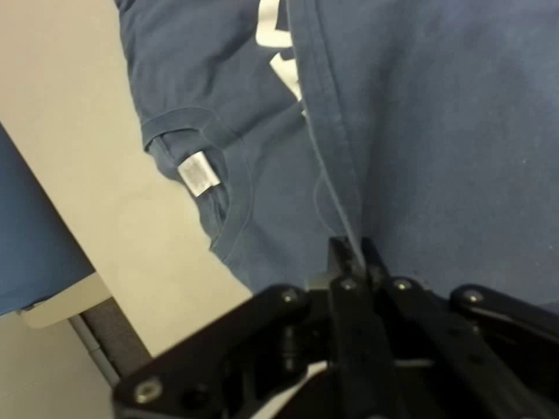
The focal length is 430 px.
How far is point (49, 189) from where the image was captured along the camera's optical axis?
51.2 centimetres

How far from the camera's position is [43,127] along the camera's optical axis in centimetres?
49.9

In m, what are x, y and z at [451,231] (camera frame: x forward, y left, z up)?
(0.264, -0.105, -0.014)

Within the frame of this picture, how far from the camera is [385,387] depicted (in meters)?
0.079

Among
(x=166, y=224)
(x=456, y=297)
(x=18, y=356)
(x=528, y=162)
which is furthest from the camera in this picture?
(x=18, y=356)

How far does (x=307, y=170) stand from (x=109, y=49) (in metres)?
0.249

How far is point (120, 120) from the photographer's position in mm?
443

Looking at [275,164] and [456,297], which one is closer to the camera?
[456,297]

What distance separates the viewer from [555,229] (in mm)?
248

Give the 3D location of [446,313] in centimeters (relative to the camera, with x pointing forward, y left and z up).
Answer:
(10.5, -4.1, -2.6)

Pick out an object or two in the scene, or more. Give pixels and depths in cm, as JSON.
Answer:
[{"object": "blue shirt", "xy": [478, 174], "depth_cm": 25.9}]

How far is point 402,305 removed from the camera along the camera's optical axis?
0.116m

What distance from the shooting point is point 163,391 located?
8.5 centimetres

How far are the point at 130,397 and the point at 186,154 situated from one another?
33.6 centimetres

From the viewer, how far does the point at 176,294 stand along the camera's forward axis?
1.455ft

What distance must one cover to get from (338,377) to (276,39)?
320mm

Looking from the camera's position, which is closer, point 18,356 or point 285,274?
point 285,274

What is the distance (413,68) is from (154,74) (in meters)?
0.252
